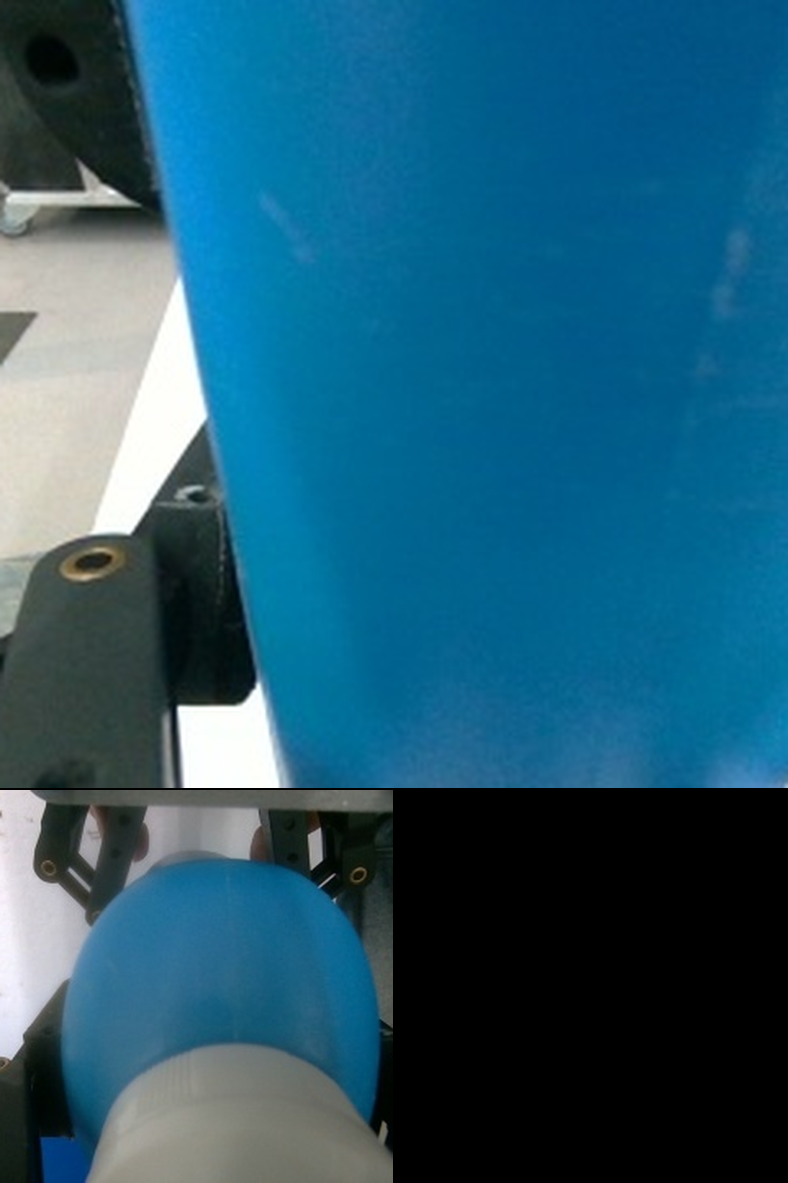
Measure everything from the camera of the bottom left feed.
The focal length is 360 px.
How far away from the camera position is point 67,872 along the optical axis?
0.115 metres

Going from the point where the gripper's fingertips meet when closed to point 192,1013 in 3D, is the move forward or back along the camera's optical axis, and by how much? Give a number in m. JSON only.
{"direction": "back", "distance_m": 0.040}

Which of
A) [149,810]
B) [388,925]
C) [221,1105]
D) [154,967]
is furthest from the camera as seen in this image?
[388,925]

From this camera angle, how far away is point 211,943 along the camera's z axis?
78mm

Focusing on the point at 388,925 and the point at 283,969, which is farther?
the point at 388,925

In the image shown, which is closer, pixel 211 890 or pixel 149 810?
pixel 211 890

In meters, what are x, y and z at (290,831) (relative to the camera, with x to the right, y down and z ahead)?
(0.026, -0.043, 0.102)

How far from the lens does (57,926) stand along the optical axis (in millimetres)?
250

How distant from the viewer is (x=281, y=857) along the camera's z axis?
107 mm

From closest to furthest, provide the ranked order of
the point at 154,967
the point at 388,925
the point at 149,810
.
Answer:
1. the point at 154,967
2. the point at 149,810
3. the point at 388,925

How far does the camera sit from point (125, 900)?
0.085 meters

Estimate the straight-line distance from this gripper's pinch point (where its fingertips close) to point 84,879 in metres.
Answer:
0.059

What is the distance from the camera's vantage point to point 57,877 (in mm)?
113

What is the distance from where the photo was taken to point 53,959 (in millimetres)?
259

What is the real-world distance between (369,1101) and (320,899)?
4.8 centimetres

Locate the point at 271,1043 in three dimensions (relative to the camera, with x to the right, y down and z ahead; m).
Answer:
(0.015, 0.011, 0.074)

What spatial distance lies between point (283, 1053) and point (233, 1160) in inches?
1.11

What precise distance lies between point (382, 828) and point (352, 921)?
0.303 feet

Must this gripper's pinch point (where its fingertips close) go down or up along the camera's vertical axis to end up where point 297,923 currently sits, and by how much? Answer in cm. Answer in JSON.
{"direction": "up", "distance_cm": 2.2}

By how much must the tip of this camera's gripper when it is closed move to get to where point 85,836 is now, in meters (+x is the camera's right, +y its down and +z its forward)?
(-0.072, -0.108, 0.117)

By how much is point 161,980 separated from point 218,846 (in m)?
0.186

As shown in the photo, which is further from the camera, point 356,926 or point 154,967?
point 356,926

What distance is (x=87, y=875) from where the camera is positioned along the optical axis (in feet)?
0.393

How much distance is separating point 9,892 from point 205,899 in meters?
0.214

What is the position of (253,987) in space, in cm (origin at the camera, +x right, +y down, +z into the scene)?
(1.2, 0.0, 7.6)

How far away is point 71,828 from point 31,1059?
2.81 inches

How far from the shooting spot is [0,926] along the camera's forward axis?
0.815 feet
